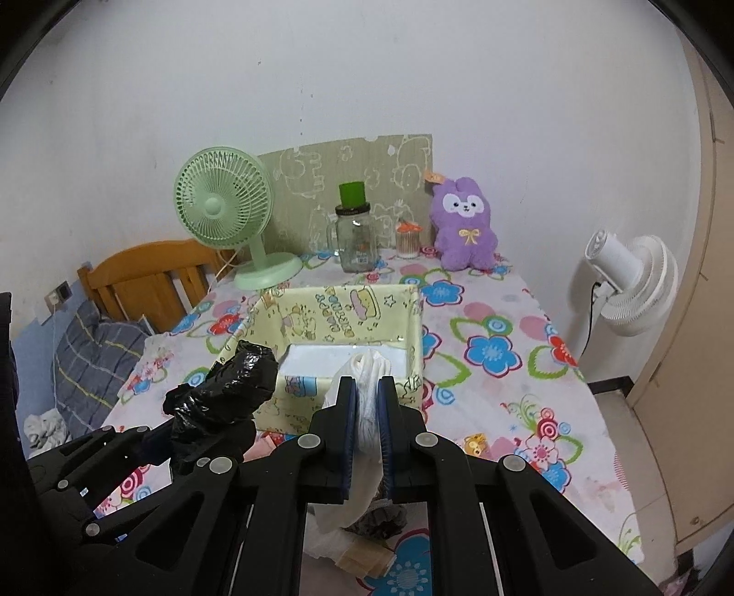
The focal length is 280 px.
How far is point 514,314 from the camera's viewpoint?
41.6 centimetres

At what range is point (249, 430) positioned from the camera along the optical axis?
0.451 feet

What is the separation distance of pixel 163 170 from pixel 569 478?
1.08 metres

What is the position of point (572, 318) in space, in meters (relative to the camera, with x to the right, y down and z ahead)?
(0.693, 0.016, 0.757)

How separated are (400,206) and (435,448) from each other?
25.59 inches

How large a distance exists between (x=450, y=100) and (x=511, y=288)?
44.2 centimetres

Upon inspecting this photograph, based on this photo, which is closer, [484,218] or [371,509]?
[371,509]

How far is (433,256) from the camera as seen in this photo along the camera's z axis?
0.63 metres

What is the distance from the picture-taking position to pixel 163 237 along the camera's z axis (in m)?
0.72

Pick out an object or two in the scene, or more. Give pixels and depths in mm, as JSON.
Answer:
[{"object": "table", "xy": [496, 394], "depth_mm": 294}]

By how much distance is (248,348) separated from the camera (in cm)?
14.5

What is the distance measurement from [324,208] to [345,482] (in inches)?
26.88

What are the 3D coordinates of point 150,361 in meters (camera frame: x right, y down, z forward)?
(-0.396, 0.088, 0.408)

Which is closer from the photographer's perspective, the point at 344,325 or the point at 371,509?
the point at 371,509

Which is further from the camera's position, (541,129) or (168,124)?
(168,124)

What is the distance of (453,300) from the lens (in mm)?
471

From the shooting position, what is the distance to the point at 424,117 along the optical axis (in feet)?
1.69

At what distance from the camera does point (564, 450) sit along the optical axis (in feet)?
0.70
